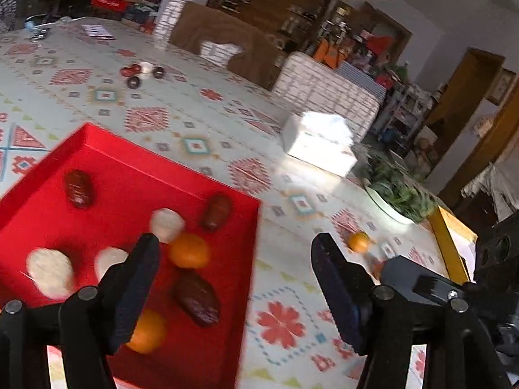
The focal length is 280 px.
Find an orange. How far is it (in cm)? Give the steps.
Position in the image: (188, 251)
Edge pixels: (169, 246), (209, 256)
Apparent span = sqrt((209 - 169)**2 + (256 - 246)**2) = 41 px
True span ~ 3.7 cm
Distance = focal length * true span / apparent span = 280 * 3.7 / 41 = 25.3 cm
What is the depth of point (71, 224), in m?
0.23
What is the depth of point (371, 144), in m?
3.42
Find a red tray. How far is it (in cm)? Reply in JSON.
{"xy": [193, 369], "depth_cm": 17.5}
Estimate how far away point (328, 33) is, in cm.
252.9
